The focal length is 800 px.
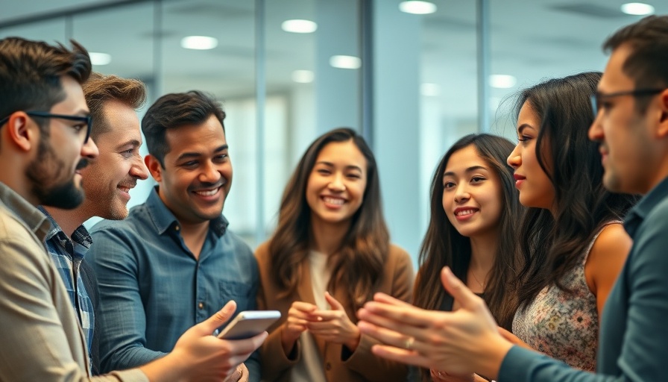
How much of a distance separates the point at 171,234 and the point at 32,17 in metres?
5.33

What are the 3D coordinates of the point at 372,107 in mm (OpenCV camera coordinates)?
(284, -615, 5895)

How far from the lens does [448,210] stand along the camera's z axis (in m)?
2.99

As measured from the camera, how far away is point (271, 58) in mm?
6426

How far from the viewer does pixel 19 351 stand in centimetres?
166

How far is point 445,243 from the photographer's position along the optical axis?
3.07 metres

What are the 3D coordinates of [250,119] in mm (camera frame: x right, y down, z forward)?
(-676, -580, 6426)

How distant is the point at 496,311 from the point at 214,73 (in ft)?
14.0

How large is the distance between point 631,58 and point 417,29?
429 centimetres

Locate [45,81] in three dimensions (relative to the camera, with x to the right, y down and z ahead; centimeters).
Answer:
(-67, -25, 185)

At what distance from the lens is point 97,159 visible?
2605mm

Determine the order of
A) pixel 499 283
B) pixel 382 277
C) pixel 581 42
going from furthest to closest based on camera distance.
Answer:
pixel 581 42, pixel 382 277, pixel 499 283

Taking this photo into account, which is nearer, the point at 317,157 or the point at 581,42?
the point at 317,157

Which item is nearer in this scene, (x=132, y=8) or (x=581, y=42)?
(x=581, y=42)

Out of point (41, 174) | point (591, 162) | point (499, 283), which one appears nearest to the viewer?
point (41, 174)

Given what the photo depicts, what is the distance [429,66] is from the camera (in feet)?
18.7

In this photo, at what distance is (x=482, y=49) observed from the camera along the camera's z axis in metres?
5.35

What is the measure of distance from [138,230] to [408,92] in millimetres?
3249

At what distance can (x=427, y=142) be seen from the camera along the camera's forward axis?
18.9 ft

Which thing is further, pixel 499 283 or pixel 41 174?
pixel 499 283

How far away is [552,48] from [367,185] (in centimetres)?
195

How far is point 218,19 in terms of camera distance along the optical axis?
6.52 meters

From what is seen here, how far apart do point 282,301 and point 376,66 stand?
290 centimetres
